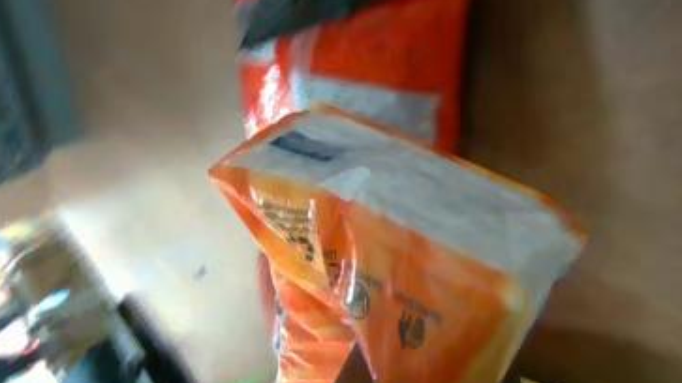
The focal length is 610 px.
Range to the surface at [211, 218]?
38.6cm.

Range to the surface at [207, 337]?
49.2cm.

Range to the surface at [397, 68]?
14.7cm.

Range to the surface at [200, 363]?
54.7cm.

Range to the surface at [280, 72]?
17.0cm.

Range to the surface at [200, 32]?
30.3cm.

